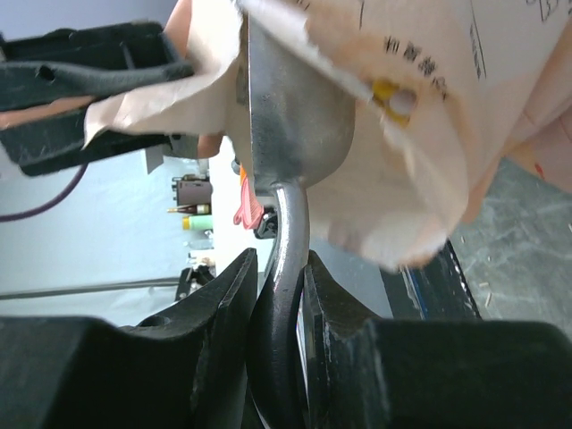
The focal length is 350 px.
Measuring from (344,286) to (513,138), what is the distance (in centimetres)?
37.2

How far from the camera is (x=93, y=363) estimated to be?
36 millimetres

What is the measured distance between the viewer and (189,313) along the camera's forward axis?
0.08m

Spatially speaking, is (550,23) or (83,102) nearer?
(550,23)

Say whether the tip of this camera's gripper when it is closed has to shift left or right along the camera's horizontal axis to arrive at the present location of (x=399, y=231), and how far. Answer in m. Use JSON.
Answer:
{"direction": "right", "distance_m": 0.046}

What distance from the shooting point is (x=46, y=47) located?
7.78 inches

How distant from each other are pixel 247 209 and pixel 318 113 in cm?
72.8

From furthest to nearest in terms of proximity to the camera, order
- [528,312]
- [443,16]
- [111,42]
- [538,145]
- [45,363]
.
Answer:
[528,312] → [111,42] → [538,145] → [443,16] → [45,363]

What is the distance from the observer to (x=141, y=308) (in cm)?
249.6

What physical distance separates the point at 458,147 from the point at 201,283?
1.12 m

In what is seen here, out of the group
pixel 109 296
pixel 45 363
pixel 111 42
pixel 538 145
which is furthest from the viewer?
pixel 109 296

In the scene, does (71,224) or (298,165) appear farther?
(71,224)

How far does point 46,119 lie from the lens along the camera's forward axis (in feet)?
0.60

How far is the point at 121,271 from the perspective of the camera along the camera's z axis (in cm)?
256.8

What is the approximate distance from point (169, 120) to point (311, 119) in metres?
0.06

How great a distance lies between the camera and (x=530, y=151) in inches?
6.89

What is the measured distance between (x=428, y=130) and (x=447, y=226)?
0.112ft

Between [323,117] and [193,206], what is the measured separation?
106.93 inches

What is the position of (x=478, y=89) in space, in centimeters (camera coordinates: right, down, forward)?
(6.6, -4.4, 12.4)

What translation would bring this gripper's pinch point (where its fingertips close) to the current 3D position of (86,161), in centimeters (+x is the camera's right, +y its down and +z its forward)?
(-12.1, -5.0, 6.4)

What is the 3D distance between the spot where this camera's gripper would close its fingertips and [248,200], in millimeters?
700

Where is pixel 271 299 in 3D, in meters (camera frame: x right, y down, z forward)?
(-0.007, 0.028, 0.115)

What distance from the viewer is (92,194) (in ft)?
9.10

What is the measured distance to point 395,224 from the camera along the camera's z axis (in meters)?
0.13

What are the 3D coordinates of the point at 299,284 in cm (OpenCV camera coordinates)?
(0.2, 2.4, 11.8)

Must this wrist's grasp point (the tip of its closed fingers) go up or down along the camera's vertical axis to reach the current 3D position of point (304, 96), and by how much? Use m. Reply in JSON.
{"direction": "up", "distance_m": 0.059}

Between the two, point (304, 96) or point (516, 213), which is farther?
point (516, 213)
